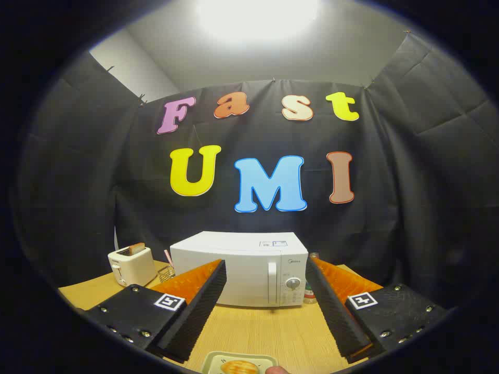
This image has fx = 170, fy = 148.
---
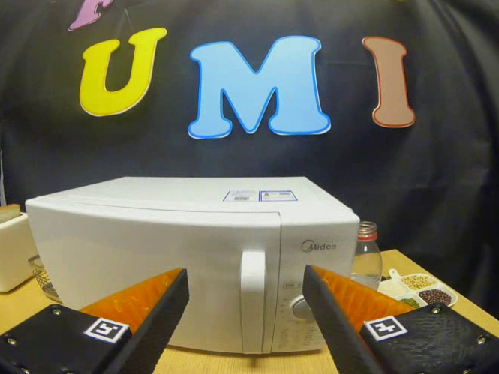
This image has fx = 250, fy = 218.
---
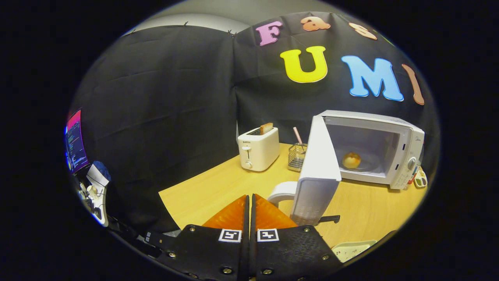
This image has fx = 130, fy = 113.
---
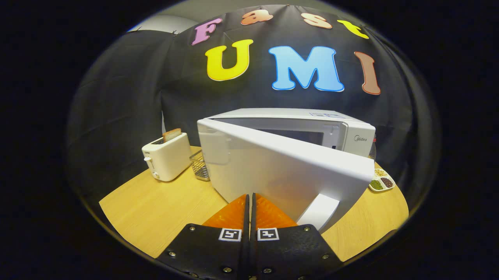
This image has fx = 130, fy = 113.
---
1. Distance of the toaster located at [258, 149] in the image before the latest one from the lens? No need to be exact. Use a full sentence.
By my estimate, the toaster located at [258, 149] in the image before the latest one is 49 cm from the camera.
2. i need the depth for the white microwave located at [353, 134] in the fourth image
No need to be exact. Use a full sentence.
From the lens, the white microwave located at [353, 134] in the fourth image is about 18 cm away.
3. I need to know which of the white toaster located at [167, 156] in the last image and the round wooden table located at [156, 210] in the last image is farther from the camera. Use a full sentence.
Between the round wooden table located at [156, 210] in the last image and the white toaster located at [167, 156] in the last image, the one that lies farther from the camera is the white toaster.
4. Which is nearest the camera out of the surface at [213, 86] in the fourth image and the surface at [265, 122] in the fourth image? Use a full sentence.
Of the surface at [213, 86] in the fourth image and the surface at [265, 122] in the fourth image, the shallower in depth is the surface at [265, 122] in the fourth image.
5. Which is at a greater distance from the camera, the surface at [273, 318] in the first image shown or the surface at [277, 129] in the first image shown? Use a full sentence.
Measured from the camera, the farther of the surface at [273, 318] in the first image shown and the surface at [277, 129] in the first image shown is the surface at [277, 129] in the first image shown.
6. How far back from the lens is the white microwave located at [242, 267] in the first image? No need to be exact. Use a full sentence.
Looking through the camera, the white microwave located at [242, 267] in the first image is about 39 cm away.
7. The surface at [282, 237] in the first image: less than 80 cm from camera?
Yep
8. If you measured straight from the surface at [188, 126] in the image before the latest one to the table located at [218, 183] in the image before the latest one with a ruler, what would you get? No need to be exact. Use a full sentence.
As the crow flies, the surface at [188, 126] in the image before the latest one to the table located at [218, 183] in the image before the latest one is 50 cm.
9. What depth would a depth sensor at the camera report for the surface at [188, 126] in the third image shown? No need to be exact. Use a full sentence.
The surface at [188, 126] in the third image shown has a depth from the camera of 74 cm.
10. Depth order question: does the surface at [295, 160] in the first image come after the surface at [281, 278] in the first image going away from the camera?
Yep
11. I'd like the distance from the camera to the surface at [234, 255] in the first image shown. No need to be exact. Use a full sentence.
The scene depth at the surface at [234, 255] in the first image shown is 39 cm.
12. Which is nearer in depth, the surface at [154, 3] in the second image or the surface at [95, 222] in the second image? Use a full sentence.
In the depth comparison of the surface at [154, 3] in the second image and the surface at [95, 222] in the second image, the closer one is the surface at [95, 222] in the second image.
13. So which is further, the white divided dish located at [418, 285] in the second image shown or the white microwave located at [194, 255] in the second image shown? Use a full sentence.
Of the white divided dish located at [418, 285] in the second image shown and the white microwave located at [194, 255] in the second image shown, the more distant from the viewpoint is the white divided dish.
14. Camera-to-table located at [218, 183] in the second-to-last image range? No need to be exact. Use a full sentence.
The table located at [218, 183] in the second-to-last image has a depth from the camera of 48 cm.
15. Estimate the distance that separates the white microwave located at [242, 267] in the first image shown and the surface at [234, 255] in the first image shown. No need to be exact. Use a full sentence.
The white microwave located at [242, 267] in the first image shown and the surface at [234, 255] in the first image shown are 4 cm apart.
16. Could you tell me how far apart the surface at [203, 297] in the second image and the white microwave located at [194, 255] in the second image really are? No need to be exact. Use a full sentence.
Measured point to point, the surface at [203, 297] in the second image and the white microwave located at [194, 255] in the second image are 5 cm apart.
